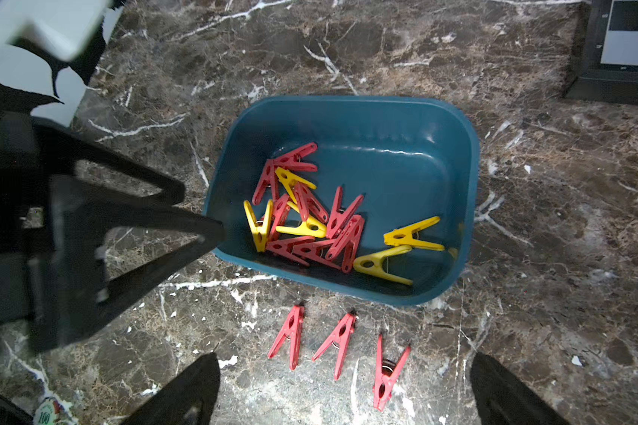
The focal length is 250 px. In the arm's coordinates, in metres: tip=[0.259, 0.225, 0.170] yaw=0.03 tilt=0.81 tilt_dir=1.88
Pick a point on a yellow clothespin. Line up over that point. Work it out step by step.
Yellow clothespin: at (398, 237)
Where the gripper would land: (390, 329)
Gap right in the image ≈ 0.013 m
Gap up in the image ≈ 0.081 m
Image right, in the arm's axes = (cos(yaw), sin(yaw)) = (cos(0.03), sin(0.03)) = (1.000, 0.030)
Image up, in the arm's axes = (-sin(yaw), cos(yaw)) = (-0.030, 1.000)
Move = gap right · image right + gap up · image up = 0.013 · (1.000, 0.030) + 0.081 · (-0.030, 1.000) = (0.011, 0.081) m
New position = tip + move = (0.259, 0.225) + (0.011, 0.081) = (0.270, 0.306) m
Distance to move = √(0.011² + 0.081²) = 0.082 m
Lined up already (within 0.02 m)? 0.082 ≥ 0.02, so no
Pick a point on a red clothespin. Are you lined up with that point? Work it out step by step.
Red clothespin: at (290, 331)
Where the gripper would land: (390, 329)
Gap right in the image ≈ -0.098 m
Gap up in the image ≈ -0.004 m
Image right, in the arm's axes = (cos(yaw), sin(yaw)) = (cos(0.03), sin(0.03)) = (1.000, 0.030)
Image up, in the arm's axes = (-sin(yaw), cos(yaw)) = (-0.030, 1.000)
Move = gap right · image right + gap up · image up = -0.098 · (1.000, 0.030) + (-0.004) · (-0.030, 1.000) = (-0.098, -0.007) m
New position = tip + move = (0.259, 0.225) + (-0.098, -0.007) = (0.161, 0.218) m
Distance to move = √((-0.098)² + (-0.007)²) = 0.098 m
Lined up (within 0.02 m)? 0.098 ≥ 0.02, so no
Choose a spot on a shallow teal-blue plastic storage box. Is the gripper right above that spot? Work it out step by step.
Shallow teal-blue plastic storage box: at (398, 151)
Where the gripper would land: (390, 329)
Gap right in the image ≈ 0.018 m
Gap up in the image ≈ 0.173 m
Image right, in the arm's axes = (cos(yaw), sin(yaw)) = (cos(0.03), sin(0.03)) = (1.000, 0.030)
Image up, in the arm's axes = (-sin(yaw), cos(yaw)) = (-0.030, 1.000)
Move = gap right · image right + gap up · image up = 0.018 · (1.000, 0.030) + 0.173 · (-0.030, 1.000) = (0.013, 0.174) m
New position = tip + move = (0.259, 0.225) + (0.013, 0.174) = (0.272, 0.399) m
Distance to move = √(0.013² + 0.174²) = 0.174 m
Lined up (within 0.02 m)? 0.174 ≥ 0.02, so no
